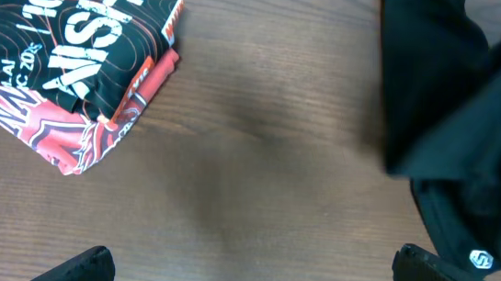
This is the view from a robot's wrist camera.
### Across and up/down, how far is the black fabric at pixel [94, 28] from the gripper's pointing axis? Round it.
6 in to the left and 2 in up

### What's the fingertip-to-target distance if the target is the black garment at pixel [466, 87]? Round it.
17 in

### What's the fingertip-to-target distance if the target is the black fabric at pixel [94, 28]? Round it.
12 in

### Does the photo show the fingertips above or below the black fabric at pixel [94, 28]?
below

